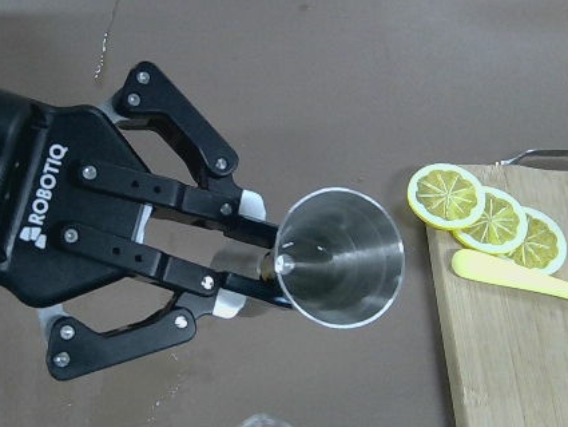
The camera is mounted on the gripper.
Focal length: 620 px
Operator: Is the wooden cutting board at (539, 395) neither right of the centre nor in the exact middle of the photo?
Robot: No.
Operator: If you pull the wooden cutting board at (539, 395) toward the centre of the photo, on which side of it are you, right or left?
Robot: Left.
